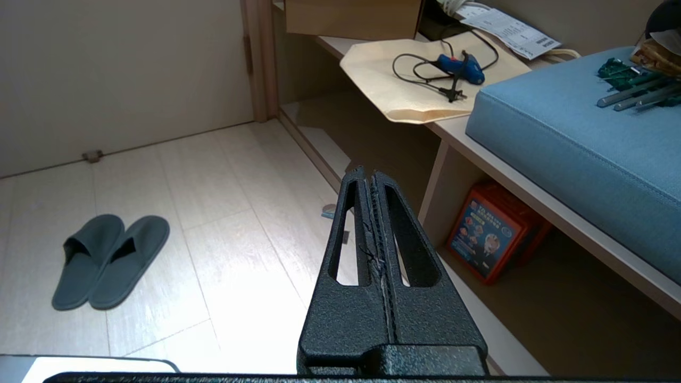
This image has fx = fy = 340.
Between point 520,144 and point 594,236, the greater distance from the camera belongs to point 520,144.
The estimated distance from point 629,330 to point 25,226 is 1.48 metres.
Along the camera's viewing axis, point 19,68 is 0.90 metres out.
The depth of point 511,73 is 0.78 metres.
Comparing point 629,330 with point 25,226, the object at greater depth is point 25,226.
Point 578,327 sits 0.73 metres from the camera.
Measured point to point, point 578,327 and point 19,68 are 1.49 metres apart.
